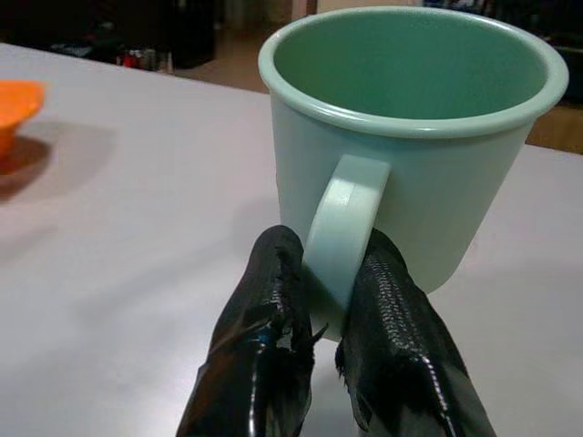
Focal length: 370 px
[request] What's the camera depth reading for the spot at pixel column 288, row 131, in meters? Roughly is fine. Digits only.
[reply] 0.11
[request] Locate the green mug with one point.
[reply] column 415, row 136
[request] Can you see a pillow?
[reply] no
